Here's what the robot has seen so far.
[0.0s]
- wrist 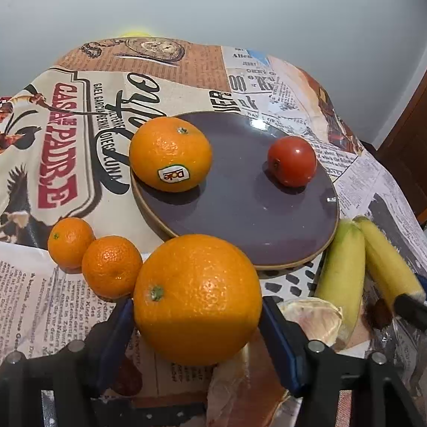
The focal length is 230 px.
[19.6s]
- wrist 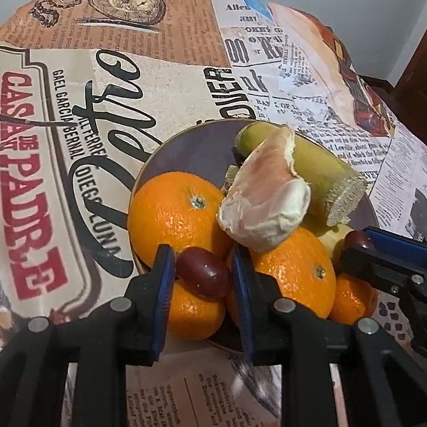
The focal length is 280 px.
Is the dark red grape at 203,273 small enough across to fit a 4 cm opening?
Yes.
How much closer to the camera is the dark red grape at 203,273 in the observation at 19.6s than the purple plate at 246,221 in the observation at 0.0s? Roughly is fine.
6 cm.
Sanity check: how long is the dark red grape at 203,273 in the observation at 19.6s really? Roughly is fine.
3 cm.
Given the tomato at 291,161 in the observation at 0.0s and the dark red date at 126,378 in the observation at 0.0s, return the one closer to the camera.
The dark red date.
